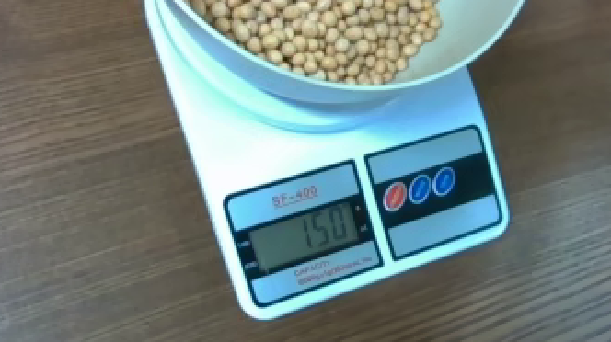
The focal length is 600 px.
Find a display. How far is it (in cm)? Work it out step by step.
Location: (315, 232)
Endpoints: (256, 252), (354, 220)
Size in pixels = √((354 − 256)² + (252 − 220)²) = 103 px
Physical size ≈ 5.1 cm
Distance = focal length × physical size ÷ size in pixels = 600 × 5.1 ÷ 103 = 29.7 cm
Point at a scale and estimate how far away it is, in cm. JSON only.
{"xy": [352, 188], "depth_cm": 29.8}
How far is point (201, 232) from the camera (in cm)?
29.4
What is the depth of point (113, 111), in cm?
28.8
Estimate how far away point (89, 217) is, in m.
0.280
